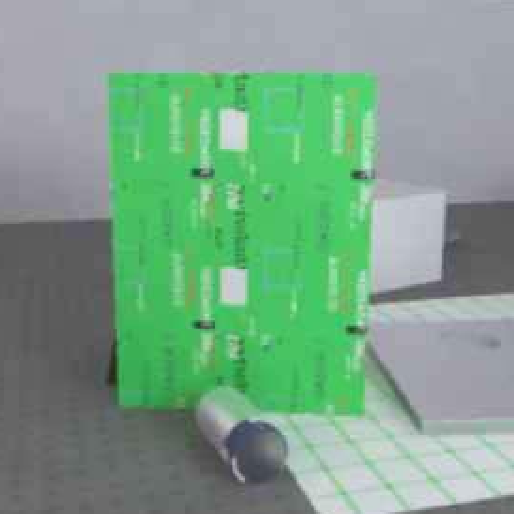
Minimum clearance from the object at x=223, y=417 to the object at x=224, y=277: 2.6 centimeters
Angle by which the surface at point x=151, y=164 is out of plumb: 0°
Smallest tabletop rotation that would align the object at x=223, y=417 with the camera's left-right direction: 66°
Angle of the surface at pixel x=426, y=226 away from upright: 0°
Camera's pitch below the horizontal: 13°
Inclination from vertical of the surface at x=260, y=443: 0°
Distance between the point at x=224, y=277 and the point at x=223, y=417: 9.3 centimeters
